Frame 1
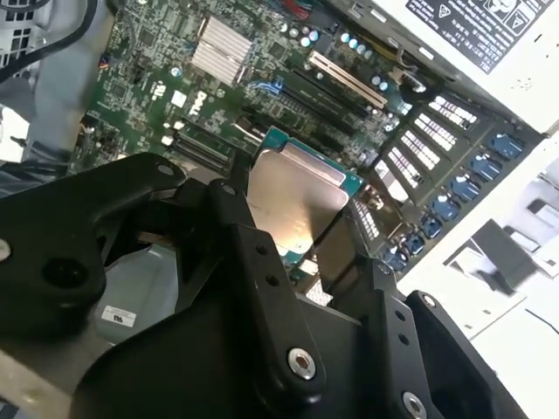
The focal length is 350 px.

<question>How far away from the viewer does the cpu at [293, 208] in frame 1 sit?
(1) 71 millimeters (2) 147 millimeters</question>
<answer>2</answer>
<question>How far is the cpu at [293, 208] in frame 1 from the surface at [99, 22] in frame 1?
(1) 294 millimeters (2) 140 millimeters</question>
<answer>1</answer>
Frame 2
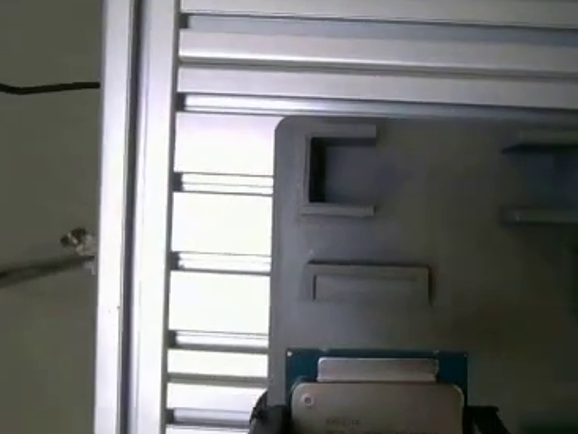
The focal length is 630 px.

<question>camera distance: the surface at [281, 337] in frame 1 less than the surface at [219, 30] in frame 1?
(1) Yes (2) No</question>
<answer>1</answer>
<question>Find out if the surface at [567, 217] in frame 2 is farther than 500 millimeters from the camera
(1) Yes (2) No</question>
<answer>2</answer>
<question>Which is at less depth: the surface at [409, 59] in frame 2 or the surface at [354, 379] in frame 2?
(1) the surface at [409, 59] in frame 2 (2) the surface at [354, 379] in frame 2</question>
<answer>2</answer>
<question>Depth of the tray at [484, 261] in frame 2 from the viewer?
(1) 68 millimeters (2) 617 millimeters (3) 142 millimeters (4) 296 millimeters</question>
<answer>4</answer>
